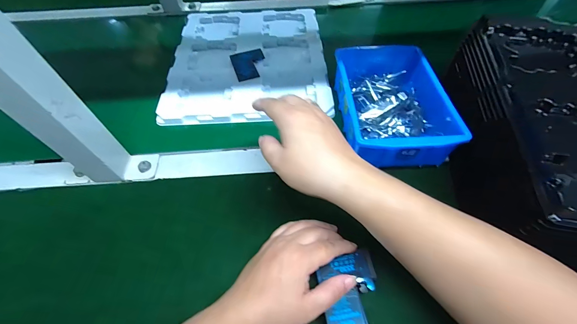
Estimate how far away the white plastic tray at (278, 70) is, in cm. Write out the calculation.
Opposite edges: (156, 108), (333, 100)
Real size ≈ 33.7 cm
Size in the image = sqrt((333 - 156)^2 + (108 - 100)^2) = 177 px
Focal length ≈ 260 px
Depth = focal length * real size / size in the image = 260 * 33.7 / 177 = 49.5 cm
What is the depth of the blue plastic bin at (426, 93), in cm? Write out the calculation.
Opposite edges: (344, 132), (470, 132)
Real size ≈ 18.3 cm
Size in the image = 470 - 344 = 126 px
Depth = focal length * real size / size in the image = 260 * 18.3 / 126 = 37.8 cm
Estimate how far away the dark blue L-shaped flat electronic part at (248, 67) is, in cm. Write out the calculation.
Opposite edges: (232, 66), (264, 57)
Real size ≈ 6.0 cm
Size in the image = sqrt((264 - 232)^2 + (66 - 57)^2) = 33 px
Depth = focal length * real size / size in the image = 260 * 6.0 / 33 = 47.3 cm
